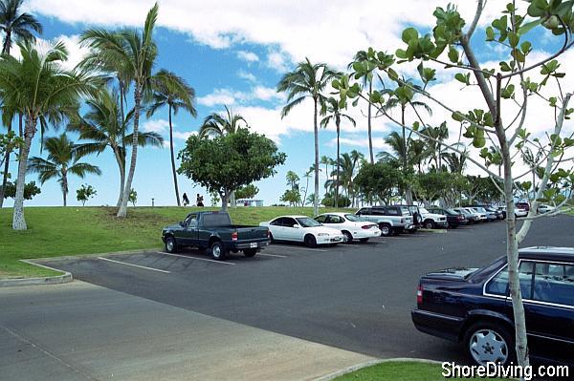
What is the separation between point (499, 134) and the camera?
3.10 metres

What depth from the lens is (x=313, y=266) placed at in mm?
15750

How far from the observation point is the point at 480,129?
10.9 feet

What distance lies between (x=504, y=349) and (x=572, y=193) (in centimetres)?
263

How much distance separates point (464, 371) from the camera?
5277 millimetres

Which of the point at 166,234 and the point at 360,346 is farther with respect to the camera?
the point at 166,234

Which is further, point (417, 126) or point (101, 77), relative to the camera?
point (101, 77)

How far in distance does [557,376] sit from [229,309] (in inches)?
232

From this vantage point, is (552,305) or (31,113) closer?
(552,305)

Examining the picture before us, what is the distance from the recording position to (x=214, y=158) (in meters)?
25.7

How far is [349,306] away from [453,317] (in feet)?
12.1

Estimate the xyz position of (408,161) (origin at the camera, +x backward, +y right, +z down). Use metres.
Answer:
(-53.88, 13.91, -3.30)

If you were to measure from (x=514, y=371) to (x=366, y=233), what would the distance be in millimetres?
18645

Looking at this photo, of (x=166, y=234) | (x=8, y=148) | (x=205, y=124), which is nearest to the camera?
(x=8, y=148)

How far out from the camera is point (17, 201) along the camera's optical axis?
75.3 ft

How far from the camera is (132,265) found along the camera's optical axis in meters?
16.4

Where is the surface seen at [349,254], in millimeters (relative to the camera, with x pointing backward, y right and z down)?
(-19125, 2557, 2615)

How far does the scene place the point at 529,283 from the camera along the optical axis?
5.61 meters

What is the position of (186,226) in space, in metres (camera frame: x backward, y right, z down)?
(-19.30, -4.16, 1.50)

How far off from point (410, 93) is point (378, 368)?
141 inches

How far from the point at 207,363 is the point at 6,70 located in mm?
20121

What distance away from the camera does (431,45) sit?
2.78 meters

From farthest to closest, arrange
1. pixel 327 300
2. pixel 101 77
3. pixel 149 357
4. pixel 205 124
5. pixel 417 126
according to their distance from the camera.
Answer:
pixel 205 124
pixel 101 77
pixel 327 300
pixel 149 357
pixel 417 126
